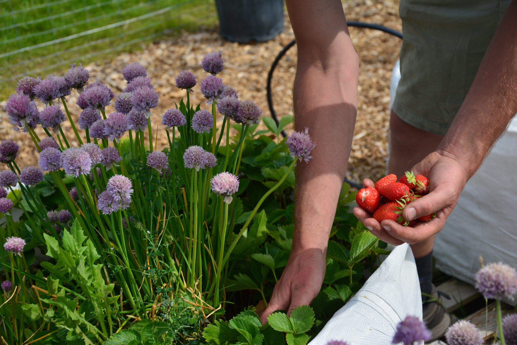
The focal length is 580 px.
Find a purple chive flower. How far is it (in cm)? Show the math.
Pixel: (95, 96)
Opposite edges: (75, 102), (112, 92)
Apparent size = √((112 − 75)² + (102 − 92)²) = 38 px
Actual size ≈ 4.5 cm
Depth = focal length × actual size / apparent size = 580 × 4.5 / 38 = 68.7 cm
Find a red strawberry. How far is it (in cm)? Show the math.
Pixel: (394, 191)
Opposite edges: (378, 190), (410, 191)
Apparent size = √((410 − 378)² + (191 − 190)²) = 32 px
Actual size ≈ 4.0 cm
Depth = focal length × actual size / apparent size = 580 × 4.0 / 32 = 72.5 cm
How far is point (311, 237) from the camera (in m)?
0.76
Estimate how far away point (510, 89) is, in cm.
72.5
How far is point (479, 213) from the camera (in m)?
1.08
